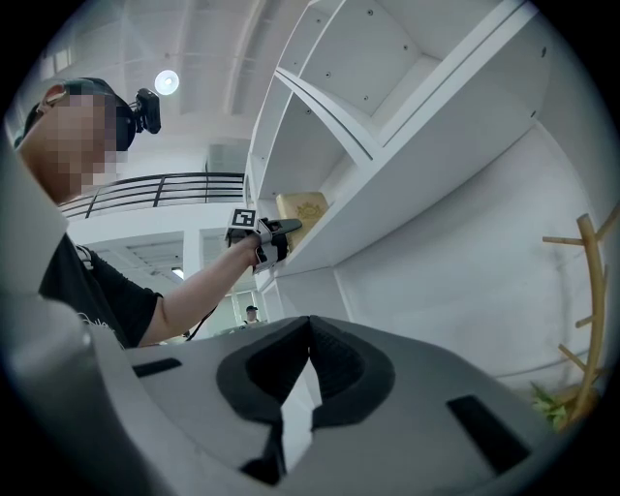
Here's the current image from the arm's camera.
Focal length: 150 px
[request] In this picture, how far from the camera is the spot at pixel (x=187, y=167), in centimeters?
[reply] I'd estimate 245.9 centimeters.
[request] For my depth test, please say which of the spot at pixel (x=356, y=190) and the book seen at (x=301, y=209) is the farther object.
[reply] The book seen at (x=301, y=209) is farther.
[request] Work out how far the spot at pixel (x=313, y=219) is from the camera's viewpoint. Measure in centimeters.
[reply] Around 44.4 centimeters.
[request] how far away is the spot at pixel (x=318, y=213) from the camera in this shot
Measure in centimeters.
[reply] Roughly 45.8 centimeters from the viewpoint.
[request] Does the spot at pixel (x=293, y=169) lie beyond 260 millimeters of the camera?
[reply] Yep.
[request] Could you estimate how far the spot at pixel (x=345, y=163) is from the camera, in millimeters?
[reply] Around 457 millimeters.
